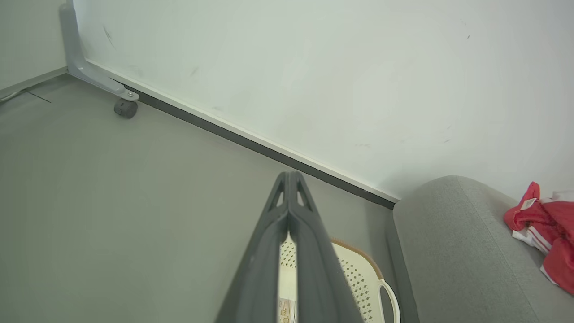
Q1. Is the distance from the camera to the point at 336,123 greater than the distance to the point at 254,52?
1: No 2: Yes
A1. 2: Yes

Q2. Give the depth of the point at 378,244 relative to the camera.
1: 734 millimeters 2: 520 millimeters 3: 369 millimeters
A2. 1: 734 millimeters

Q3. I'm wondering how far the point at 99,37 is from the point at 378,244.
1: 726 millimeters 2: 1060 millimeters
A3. 2: 1060 millimeters

